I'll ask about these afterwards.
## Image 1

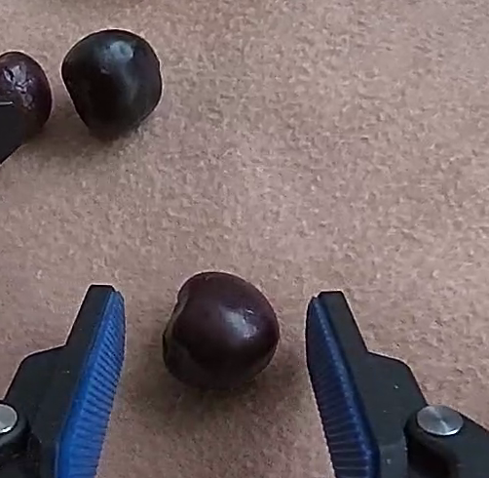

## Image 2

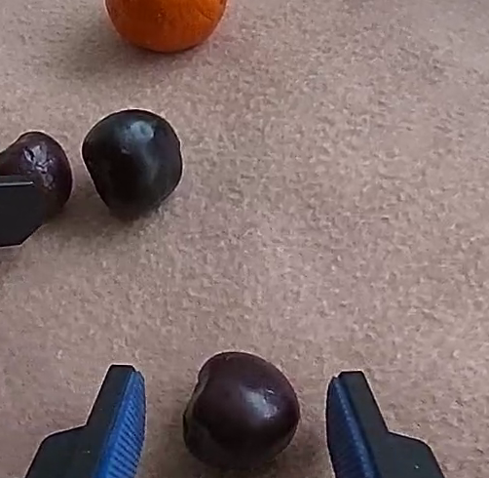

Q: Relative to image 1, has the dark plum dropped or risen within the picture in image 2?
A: Dropped
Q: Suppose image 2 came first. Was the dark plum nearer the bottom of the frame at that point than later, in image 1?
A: Yes
